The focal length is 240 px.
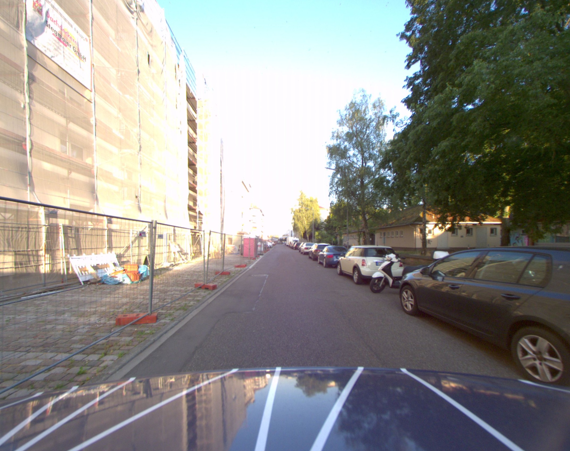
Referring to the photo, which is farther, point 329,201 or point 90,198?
point 329,201

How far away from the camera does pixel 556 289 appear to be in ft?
8.42

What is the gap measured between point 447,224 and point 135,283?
571 inches

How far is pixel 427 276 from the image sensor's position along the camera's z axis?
14.0 feet

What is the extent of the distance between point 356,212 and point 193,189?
17851 mm

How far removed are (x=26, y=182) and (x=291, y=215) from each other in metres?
68.4

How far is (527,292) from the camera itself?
106 inches

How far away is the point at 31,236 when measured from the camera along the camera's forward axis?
8920 millimetres

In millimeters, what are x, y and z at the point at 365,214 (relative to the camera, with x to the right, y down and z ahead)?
(8183, -1100, 25337)

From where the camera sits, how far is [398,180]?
1168 cm

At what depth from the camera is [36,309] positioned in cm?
567

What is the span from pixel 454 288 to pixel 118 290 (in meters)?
9.34

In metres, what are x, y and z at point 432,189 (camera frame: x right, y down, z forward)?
(4.96, -1.18, 8.44)

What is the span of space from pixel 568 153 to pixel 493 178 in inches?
104

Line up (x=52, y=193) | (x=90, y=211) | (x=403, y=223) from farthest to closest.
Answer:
(x=403, y=223)
(x=90, y=211)
(x=52, y=193)

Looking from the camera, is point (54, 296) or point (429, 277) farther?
point (54, 296)

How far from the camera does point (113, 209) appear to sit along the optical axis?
502 inches

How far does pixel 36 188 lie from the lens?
8763 mm

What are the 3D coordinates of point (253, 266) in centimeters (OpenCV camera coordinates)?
(-221, 291, 1663)

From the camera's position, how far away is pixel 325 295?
7444 mm

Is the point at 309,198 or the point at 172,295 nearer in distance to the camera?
the point at 172,295

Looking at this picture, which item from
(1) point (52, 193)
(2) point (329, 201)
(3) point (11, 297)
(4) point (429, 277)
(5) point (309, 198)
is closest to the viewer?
(4) point (429, 277)

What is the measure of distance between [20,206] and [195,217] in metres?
16.9
